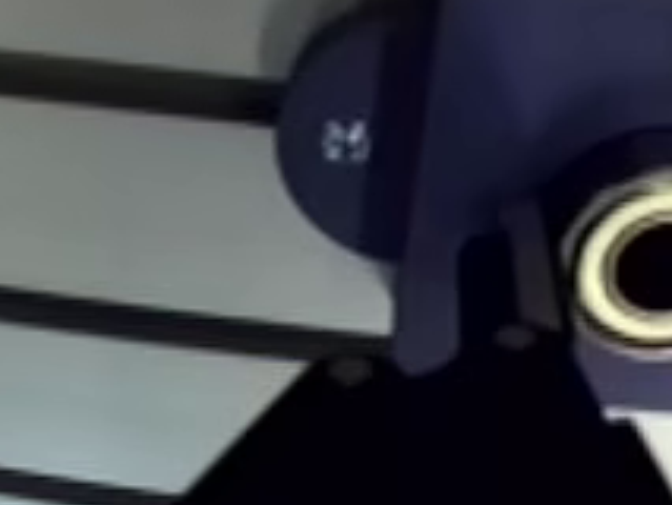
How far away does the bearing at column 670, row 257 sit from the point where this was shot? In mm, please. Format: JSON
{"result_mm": 175}

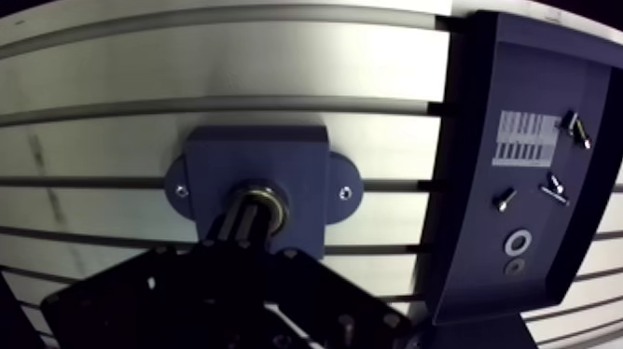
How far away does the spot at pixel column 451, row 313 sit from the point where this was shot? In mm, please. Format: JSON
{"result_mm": 240}

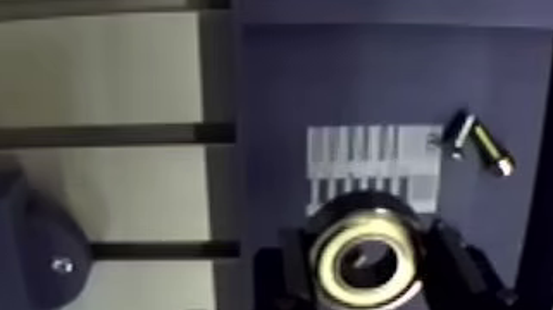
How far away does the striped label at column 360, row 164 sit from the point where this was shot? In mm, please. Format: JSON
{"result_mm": 241}

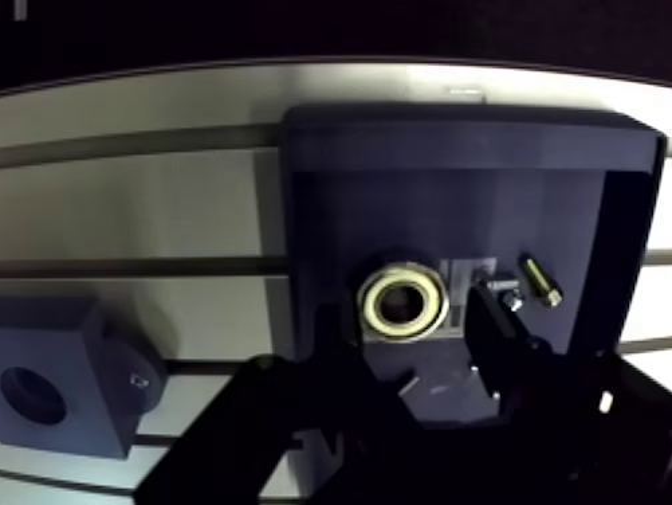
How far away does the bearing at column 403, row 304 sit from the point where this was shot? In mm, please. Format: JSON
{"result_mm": 186}

